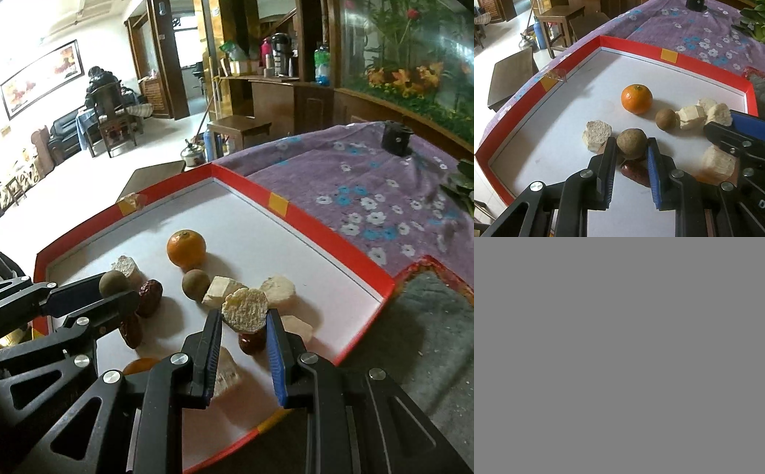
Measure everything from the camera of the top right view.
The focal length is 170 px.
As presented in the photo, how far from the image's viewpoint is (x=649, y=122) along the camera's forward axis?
175 mm

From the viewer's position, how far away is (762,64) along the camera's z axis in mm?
254

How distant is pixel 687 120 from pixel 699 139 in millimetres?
31

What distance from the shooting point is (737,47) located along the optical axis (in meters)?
0.283

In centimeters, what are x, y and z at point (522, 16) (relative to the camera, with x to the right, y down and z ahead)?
(-197.6, -192.3, 237.1)

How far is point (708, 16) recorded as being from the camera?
14.68 inches

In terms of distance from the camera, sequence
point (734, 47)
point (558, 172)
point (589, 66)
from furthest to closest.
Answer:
point (734, 47)
point (589, 66)
point (558, 172)

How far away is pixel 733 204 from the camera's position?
0.053 m

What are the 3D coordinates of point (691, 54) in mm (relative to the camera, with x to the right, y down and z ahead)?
(132, -116, 264)

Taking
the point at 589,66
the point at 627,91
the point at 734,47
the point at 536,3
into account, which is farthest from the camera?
the point at 536,3

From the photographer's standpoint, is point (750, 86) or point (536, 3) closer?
point (750, 86)

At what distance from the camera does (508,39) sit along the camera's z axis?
1.872m

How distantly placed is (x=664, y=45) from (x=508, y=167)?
0.315 metres

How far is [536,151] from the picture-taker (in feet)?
0.518

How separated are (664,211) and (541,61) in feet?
5.588

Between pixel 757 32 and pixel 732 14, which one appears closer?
pixel 757 32

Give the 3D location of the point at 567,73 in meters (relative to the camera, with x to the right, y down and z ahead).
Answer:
(-0.075, -0.062, 0.221)

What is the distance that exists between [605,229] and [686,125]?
0.121 m

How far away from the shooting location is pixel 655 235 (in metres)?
0.109

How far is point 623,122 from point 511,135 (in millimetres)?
135

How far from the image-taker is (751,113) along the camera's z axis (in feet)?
0.526

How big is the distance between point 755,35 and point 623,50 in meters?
0.397

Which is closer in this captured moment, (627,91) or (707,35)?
(627,91)
